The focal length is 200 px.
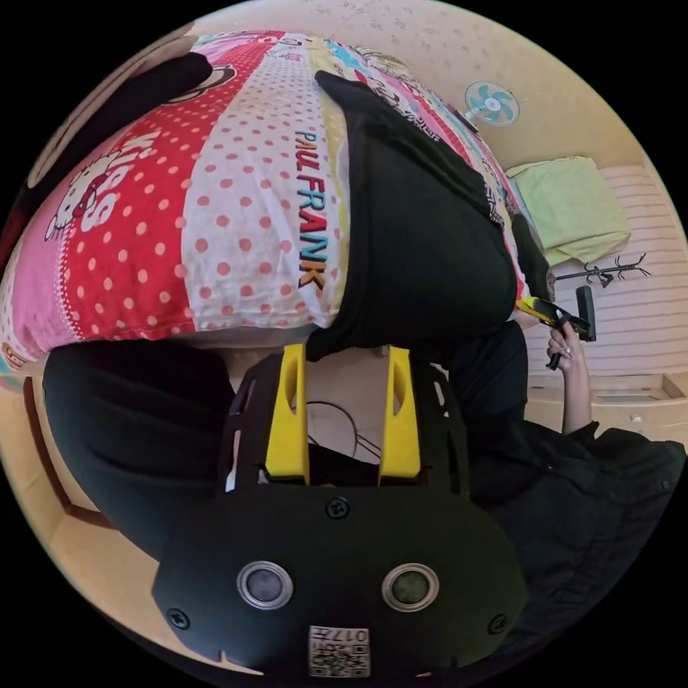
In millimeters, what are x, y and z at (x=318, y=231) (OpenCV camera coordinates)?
(-26, -103, 154)

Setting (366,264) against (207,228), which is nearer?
(207,228)

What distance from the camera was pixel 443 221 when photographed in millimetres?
263

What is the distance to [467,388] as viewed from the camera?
0.492 meters

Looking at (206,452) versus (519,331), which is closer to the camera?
(206,452)

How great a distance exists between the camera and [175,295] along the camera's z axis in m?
0.116

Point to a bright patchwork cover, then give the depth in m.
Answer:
(236, 215), 0.118 m

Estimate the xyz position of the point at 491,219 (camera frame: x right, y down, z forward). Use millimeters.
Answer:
(402, -368, 407)

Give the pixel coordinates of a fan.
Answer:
(492, 102)

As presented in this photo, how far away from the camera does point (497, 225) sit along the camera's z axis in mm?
422

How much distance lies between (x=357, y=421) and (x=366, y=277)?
919 mm

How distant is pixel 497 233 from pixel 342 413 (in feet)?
3.132

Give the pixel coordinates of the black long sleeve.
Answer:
(423, 236)

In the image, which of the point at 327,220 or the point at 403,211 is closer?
the point at 327,220

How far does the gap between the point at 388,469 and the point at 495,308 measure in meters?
0.481

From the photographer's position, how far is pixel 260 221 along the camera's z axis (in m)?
0.128

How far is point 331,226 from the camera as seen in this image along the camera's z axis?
15.9cm

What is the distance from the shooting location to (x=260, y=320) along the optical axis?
0.569 ft

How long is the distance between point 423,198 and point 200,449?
1.338 feet

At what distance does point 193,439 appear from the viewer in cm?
12.9

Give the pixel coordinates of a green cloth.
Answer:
[573, 208]
